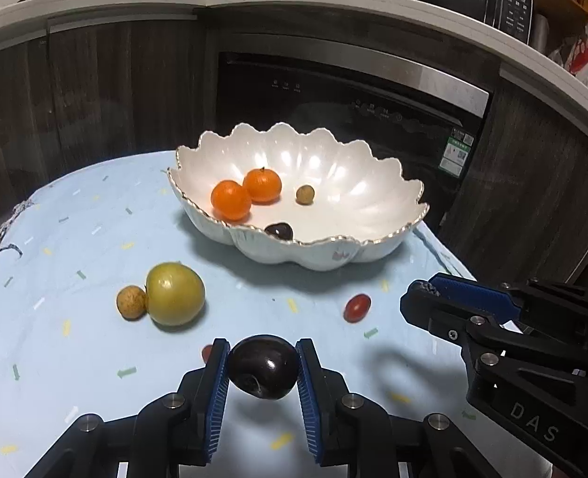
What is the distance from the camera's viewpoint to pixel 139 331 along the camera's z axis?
0.619 ft

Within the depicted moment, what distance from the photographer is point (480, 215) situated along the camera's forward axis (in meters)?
0.461

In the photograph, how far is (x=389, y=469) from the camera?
0.150 ft

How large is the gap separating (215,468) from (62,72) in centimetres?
60.4

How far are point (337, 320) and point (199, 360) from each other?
0.115 metres

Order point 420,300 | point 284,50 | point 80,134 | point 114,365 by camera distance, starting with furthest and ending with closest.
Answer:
1. point 284,50
2. point 80,134
3. point 114,365
4. point 420,300

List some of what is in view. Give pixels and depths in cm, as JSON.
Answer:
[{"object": "dark purple plum", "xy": [262, 366], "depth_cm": 9.7}, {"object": "light blue cloth", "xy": [54, 377], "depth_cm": 13.6}, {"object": "green fruit", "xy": [175, 293], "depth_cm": 18.1}, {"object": "longan", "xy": [304, 195], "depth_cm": 34.4}, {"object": "built-in oven", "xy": [359, 94], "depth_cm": 48.7}, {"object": "white scalloped bowl", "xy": [359, 174], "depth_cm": 38.9}]

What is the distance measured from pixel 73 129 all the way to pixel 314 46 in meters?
0.486

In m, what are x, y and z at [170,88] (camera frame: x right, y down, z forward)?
(-0.273, -0.364, 0.565)

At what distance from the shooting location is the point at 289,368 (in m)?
0.100

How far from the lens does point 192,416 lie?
64 mm

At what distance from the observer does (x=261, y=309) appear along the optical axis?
8.95 inches

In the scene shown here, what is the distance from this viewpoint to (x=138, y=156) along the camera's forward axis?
0.431 m

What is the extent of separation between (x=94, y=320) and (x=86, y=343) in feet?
0.074

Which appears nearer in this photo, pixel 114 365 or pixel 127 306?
pixel 114 365

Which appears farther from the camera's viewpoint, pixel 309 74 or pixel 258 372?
pixel 309 74

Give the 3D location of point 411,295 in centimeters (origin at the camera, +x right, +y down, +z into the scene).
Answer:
(6.1, 2.7, 13.8)

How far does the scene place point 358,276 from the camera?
274mm
